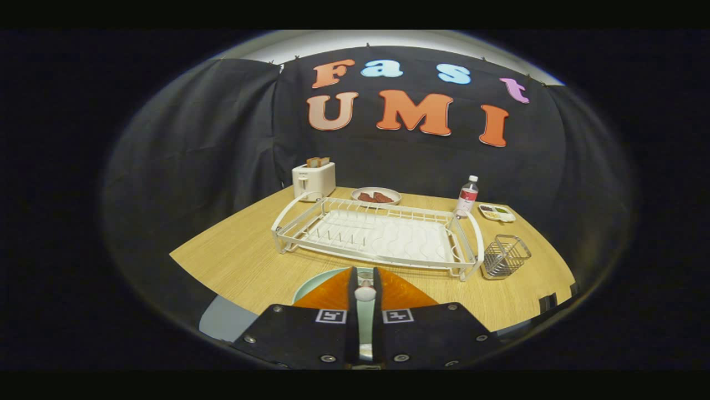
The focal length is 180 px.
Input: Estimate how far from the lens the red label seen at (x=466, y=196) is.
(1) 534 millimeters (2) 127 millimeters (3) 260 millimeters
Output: (1)
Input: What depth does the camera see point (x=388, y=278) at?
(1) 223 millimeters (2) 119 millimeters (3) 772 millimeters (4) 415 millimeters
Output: (2)
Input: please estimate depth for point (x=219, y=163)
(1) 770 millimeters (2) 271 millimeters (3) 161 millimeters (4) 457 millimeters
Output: (1)
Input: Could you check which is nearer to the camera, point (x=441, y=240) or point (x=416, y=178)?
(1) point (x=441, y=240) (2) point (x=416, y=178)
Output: (1)
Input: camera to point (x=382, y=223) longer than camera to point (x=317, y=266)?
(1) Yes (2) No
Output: (1)
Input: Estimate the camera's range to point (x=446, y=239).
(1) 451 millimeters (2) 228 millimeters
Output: (1)
